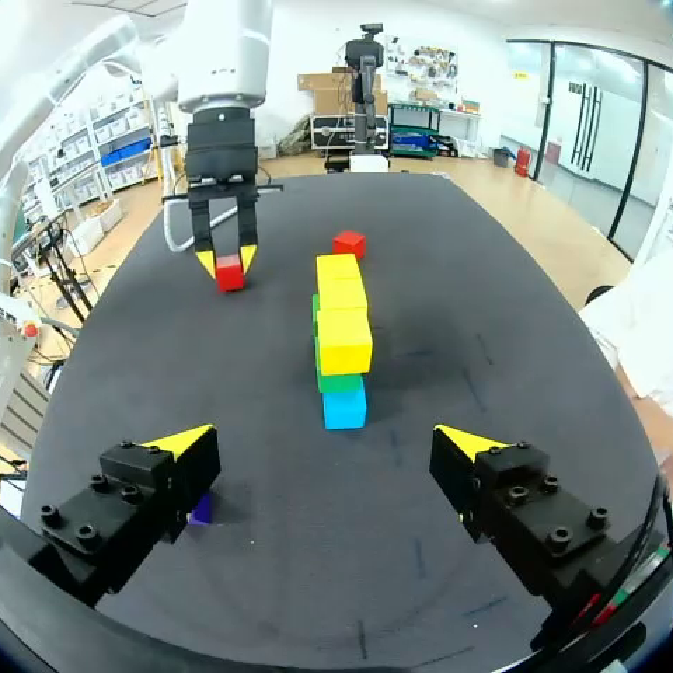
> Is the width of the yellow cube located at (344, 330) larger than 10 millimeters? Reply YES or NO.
YES
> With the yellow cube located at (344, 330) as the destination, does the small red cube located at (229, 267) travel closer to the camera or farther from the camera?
closer
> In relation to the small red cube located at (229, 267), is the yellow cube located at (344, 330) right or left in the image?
right
